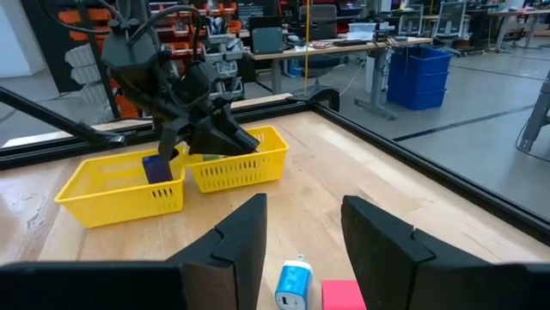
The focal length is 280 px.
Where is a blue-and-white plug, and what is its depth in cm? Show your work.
Location: (296, 274)
Edges: (279, 280), (310, 284)
Span in the image = √((310 − 279)² + (284 − 280)²) = 31 px
Actual span ≈ 2.8 cm
Distance = focal length × actual span / span in the image = 280 × 2.8 / 31 = 25.3 cm
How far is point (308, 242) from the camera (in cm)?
32.8
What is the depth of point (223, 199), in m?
0.41
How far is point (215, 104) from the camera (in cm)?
45.3
